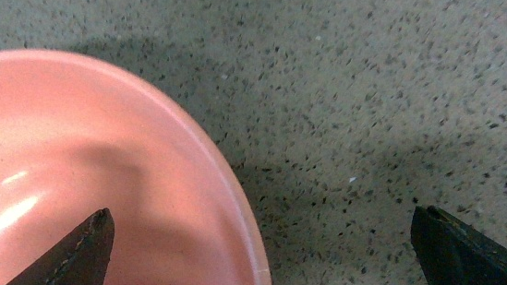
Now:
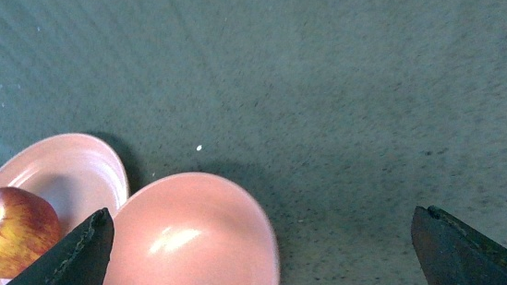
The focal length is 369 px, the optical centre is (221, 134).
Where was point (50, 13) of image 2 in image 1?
out of view
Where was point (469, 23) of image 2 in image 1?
out of view
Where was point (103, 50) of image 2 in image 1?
out of view
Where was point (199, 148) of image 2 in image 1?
out of view
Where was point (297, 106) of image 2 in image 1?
out of view
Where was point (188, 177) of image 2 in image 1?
out of view
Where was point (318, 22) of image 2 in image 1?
out of view
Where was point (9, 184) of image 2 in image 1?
out of view
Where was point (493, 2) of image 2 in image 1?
out of view
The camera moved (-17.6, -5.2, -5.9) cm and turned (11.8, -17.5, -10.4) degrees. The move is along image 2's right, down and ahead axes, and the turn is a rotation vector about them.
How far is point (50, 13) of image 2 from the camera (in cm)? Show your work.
Match in image 1: out of view, so can't triangulate
Estimated depth ≈ 60.5 cm
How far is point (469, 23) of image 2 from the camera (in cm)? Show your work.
Match in image 1: out of view, so can't triangulate
Estimated depth ≈ 31.3 cm
